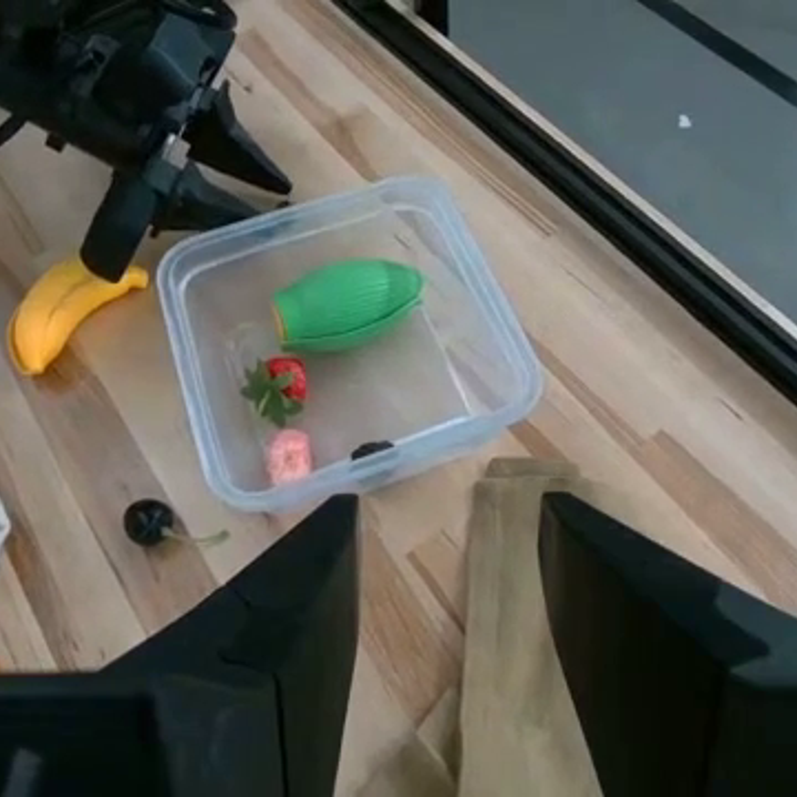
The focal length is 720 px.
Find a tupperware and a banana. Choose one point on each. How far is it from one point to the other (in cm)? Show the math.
Tupperware: at (342, 344), depth ≈ 41.3 cm
Banana: at (67, 315), depth ≈ 44.3 cm
Gap across the image ≈ 17.4 cm
Depth gap = 44.3 - 41.3 = 3.0 cm
Total distance = sqrt(gap across the image^2 + depth gap^2) = sqrt(17.4^2 + 3.0^2) = 17.7 cm
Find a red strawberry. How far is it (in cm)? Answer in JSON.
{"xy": [282, 381], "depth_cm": 39.5}
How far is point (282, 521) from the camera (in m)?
0.390
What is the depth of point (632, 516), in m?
0.380
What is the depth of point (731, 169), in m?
1.654
